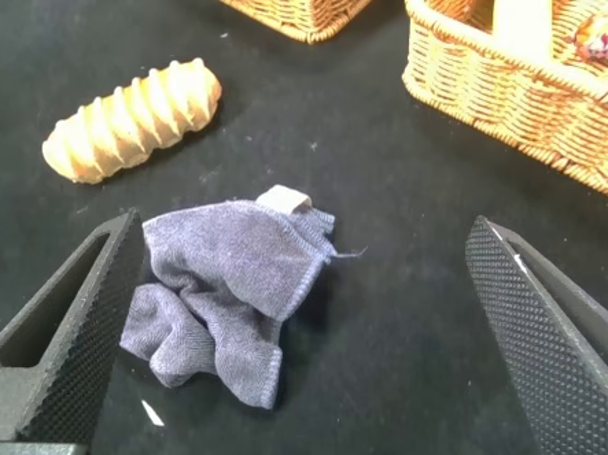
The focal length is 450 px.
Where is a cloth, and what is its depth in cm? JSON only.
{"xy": [220, 295], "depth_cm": 25.3}
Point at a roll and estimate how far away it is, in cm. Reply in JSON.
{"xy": [131, 119], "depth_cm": 33.3}
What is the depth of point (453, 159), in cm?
28.8
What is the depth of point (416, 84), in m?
0.308
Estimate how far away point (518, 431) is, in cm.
21.6
